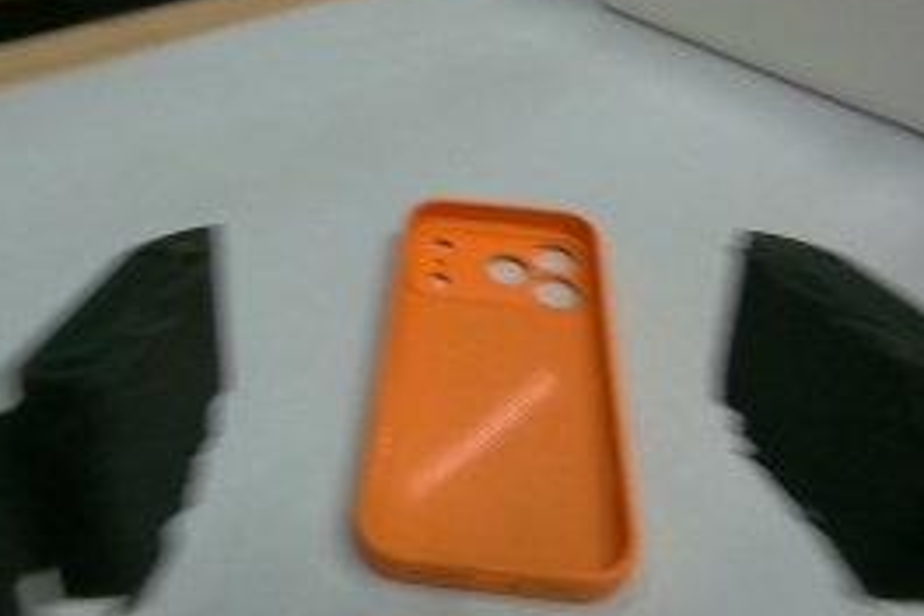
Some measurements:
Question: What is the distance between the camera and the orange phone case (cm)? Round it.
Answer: 25

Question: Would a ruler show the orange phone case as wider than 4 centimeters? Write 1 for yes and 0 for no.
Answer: 1

